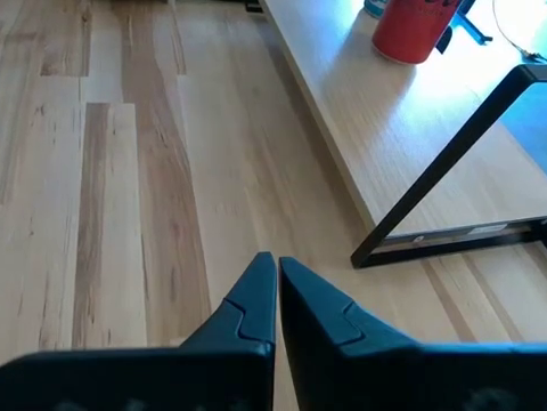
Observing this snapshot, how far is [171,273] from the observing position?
10.13 inches

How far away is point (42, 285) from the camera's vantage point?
230 mm

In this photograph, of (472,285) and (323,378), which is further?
(472,285)

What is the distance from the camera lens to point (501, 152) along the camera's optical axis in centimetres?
35.9

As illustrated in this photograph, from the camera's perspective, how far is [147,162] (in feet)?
1.019

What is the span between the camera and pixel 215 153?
336 millimetres

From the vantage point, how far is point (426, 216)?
0.285m

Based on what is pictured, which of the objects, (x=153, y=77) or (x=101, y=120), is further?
(x=153, y=77)

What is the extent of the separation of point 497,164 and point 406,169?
0.099m

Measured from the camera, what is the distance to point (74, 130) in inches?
12.32

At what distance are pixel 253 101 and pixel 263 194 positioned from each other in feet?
0.412

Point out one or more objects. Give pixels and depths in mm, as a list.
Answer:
- shelf board (414,148): 332 mm
- red can (410,27): 390 mm

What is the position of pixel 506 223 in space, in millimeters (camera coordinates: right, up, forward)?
(185, -14, 305)

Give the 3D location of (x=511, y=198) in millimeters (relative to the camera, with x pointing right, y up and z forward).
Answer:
(199, 6, 321)

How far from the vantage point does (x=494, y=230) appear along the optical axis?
31.1 centimetres

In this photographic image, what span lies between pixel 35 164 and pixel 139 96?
121 mm

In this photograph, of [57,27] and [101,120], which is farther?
[57,27]

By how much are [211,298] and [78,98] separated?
0.767ft
